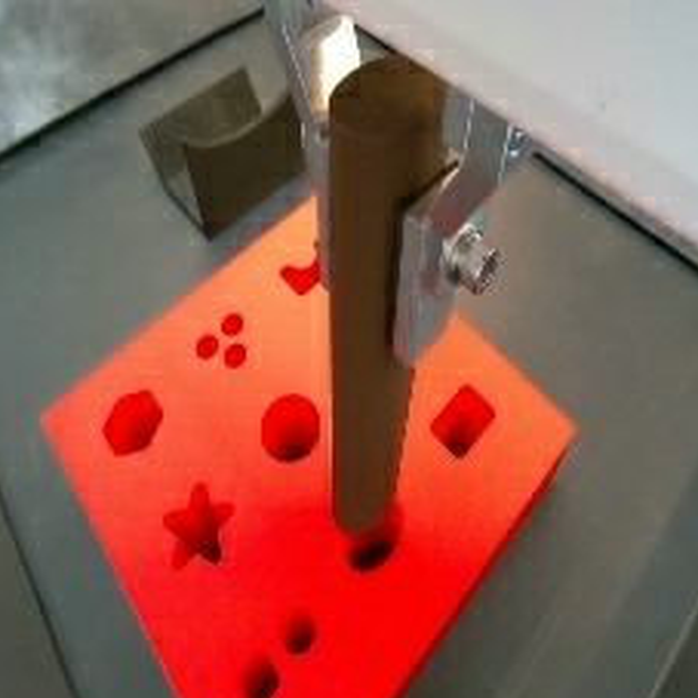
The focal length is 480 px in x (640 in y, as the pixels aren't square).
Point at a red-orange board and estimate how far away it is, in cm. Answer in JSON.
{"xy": [198, 456], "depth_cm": 27.7}
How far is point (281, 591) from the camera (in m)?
0.242
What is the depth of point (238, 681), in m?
0.226
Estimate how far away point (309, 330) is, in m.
0.315
